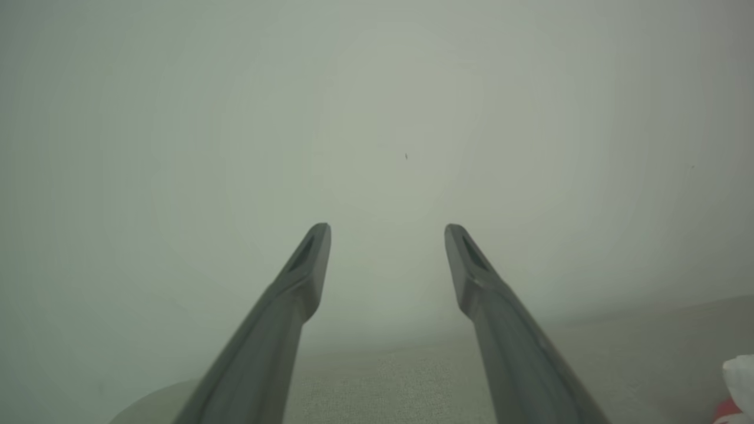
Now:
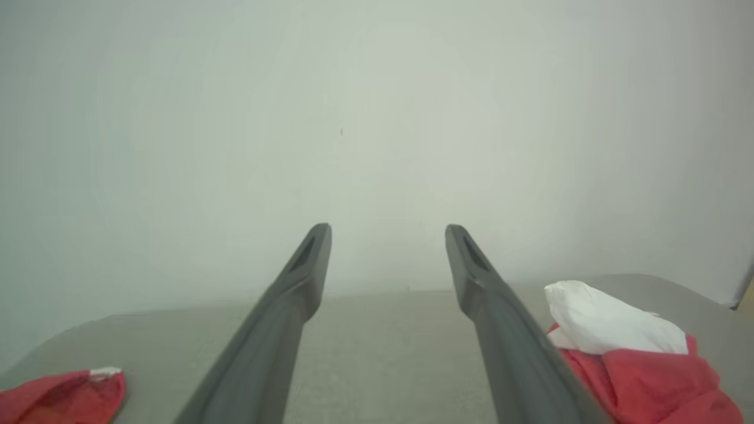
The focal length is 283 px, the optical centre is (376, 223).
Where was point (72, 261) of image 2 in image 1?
[123, 313]
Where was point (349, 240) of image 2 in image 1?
[415, 279]
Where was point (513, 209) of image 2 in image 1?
[607, 233]
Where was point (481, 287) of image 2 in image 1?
on the gripper
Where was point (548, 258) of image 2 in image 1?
[646, 286]
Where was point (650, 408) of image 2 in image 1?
out of view
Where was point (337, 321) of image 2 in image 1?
[427, 403]
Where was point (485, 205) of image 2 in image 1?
[573, 231]
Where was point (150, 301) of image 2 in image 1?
[203, 351]
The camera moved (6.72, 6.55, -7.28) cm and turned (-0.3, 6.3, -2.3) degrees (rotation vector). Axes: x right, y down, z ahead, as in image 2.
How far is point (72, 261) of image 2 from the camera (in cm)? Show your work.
In image 1: (123, 313)
Lens distortion: too large to triangulate
Depth ≈ 49.8 cm
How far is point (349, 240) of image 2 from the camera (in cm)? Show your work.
In image 1: (415, 279)
Lens distortion: small
With the camera's turn undone = (415, 279) rotated by (0.3, -6.3, 2.3) degrees = (381, 278)
Shift in y = 278 - 240 = 38 px
Pixels from centre = 278 - 223 = 55 px
Depth = (focal length * move down - pixels from centre * move ahead) / shift = (283 * 6.55 - 55 * (-7.28)) / 38 = (1853.65 - (-400.4)) / 38 = 2254.05 / 38 = 59.3 cm
